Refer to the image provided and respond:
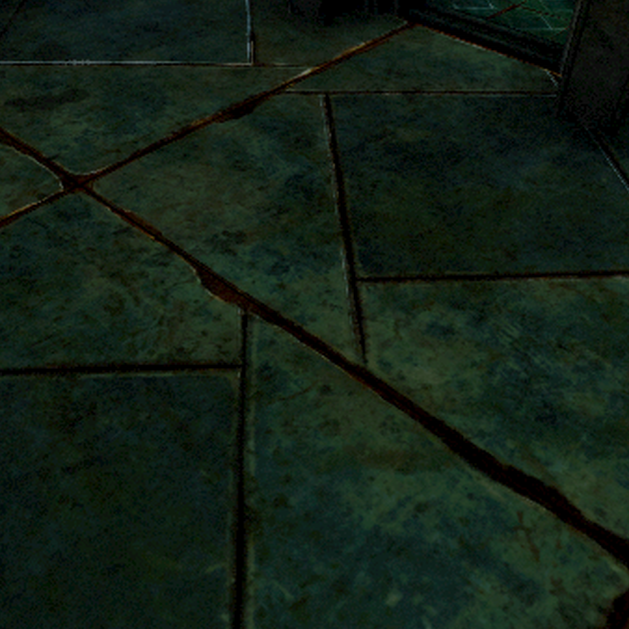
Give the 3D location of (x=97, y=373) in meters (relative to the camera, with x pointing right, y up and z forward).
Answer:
(-1.12, -0.32, 3.29)

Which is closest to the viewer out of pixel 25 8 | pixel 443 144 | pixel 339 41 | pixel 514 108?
pixel 443 144

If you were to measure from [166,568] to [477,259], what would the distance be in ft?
8.32

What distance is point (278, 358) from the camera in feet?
10.8

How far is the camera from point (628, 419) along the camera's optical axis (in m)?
2.90

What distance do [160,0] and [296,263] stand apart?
4.58 metres

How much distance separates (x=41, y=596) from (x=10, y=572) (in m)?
0.19

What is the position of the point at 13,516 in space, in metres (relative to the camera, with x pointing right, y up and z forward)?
(-1.30, -0.90, 2.75)

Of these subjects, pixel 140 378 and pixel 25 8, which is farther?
pixel 25 8

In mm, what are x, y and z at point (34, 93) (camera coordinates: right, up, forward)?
(-2324, 1844, 5450)

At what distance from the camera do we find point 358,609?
2355 mm

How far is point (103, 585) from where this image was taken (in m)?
2.50

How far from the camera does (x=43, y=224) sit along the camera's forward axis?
4.20 meters

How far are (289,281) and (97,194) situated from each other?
1.65 metres

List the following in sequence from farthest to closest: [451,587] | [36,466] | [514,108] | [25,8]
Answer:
[25,8]
[514,108]
[36,466]
[451,587]

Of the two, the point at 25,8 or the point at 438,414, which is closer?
the point at 438,414

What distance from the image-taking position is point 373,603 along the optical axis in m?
2.37

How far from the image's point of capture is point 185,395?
124 inches

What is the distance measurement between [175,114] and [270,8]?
2.37 metres

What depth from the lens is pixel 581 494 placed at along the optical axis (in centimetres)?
263

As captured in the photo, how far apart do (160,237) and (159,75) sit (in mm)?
2320

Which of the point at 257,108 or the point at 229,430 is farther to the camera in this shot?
the point at 257,108

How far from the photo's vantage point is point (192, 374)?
325 cm
